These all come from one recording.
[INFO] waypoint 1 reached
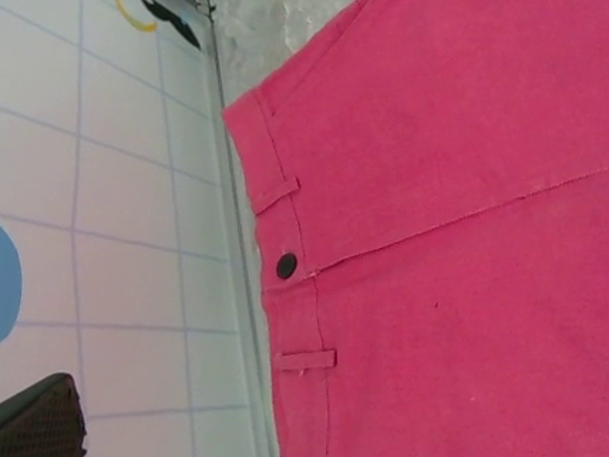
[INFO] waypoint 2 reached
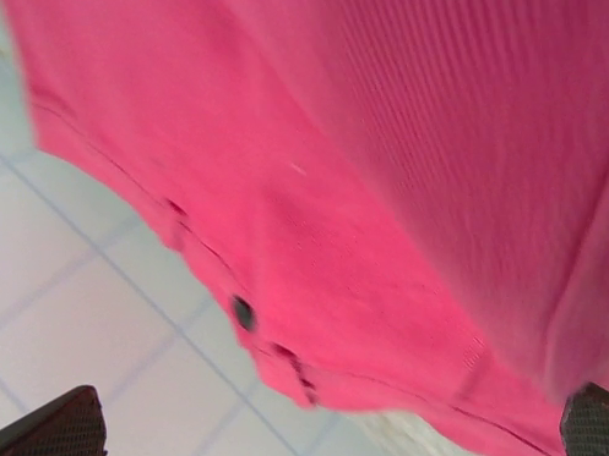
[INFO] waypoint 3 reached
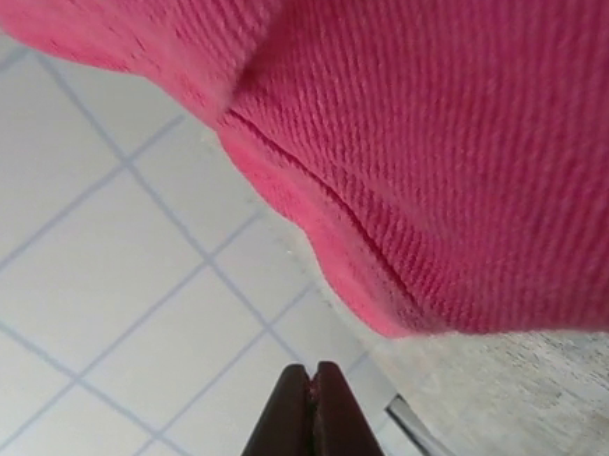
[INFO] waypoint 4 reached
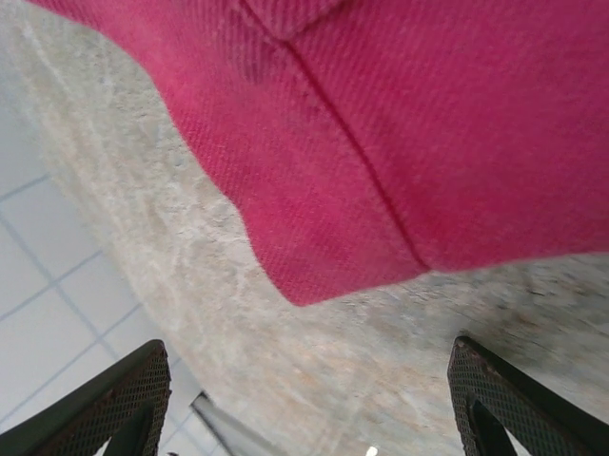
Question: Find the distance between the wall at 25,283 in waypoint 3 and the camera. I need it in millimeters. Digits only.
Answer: 259

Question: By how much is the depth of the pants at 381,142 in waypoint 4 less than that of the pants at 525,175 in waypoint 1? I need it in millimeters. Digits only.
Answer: 294

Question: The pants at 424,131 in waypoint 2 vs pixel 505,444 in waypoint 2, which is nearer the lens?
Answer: pants at 424,131 in waypoint 2

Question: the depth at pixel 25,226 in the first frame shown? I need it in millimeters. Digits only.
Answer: 398

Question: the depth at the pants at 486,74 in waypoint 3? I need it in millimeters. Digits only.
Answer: 44

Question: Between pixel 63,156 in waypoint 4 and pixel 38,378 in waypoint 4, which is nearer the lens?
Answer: pixel 63,156 in waypoint 4

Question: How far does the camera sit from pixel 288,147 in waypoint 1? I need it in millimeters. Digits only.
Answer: 481

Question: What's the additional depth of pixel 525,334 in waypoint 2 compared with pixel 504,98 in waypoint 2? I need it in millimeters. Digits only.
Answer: 25

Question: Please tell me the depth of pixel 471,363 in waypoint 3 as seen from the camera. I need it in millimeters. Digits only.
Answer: 147

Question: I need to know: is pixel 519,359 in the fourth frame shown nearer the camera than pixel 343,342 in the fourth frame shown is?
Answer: yes

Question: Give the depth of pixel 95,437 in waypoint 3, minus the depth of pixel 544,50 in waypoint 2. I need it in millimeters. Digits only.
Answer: 214

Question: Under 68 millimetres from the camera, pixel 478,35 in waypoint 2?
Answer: no

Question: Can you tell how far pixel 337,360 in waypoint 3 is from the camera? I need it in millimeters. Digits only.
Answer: 380

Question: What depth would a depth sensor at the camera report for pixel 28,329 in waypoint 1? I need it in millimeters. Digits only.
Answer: 374

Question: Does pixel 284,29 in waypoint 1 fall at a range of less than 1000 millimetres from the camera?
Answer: yes

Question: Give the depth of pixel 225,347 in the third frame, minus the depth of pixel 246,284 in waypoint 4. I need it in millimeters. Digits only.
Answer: 180

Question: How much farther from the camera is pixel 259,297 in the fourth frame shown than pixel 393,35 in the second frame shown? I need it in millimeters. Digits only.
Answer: 45

